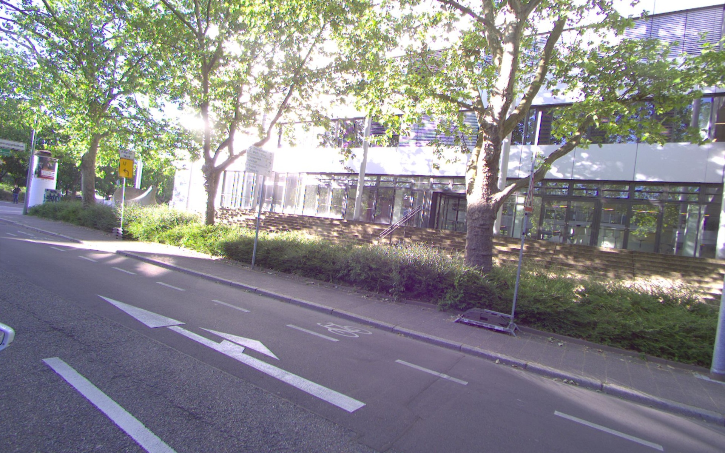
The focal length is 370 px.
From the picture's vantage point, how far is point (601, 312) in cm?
732

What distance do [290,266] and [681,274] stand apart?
12.4m

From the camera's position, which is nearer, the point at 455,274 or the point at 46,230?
the point at 455,274

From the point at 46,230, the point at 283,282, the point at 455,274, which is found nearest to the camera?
the point at 455,274

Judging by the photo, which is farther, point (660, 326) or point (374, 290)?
point (374, 290)

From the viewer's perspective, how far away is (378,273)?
30.9ft

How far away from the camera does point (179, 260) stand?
1157cm

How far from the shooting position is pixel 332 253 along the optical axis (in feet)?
34.8

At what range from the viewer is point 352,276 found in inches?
367

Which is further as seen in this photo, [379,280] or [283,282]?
[283,282]

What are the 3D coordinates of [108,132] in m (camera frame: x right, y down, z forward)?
(-16.00, -6.28, 23.29)

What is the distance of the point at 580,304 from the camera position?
772 cm

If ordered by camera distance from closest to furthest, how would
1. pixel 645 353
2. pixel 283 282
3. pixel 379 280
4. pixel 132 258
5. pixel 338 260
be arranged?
pixel 645 353 < pixel 379 280 < pixel 283 282 < pixel 338 260 < pixel 132 258

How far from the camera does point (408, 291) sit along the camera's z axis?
361 inches

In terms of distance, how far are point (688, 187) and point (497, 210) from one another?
51.0 feet

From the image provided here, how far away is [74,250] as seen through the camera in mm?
11309

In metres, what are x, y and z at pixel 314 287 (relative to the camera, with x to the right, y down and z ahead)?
(-1.28, 1.26, 9.66)

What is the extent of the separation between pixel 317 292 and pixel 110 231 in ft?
41.8

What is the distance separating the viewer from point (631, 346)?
6.73m

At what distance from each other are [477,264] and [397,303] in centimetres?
207

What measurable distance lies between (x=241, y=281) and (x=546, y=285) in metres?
7.18

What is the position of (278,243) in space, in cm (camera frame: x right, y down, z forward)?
(-277, 21, 1205)

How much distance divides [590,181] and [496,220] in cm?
1251
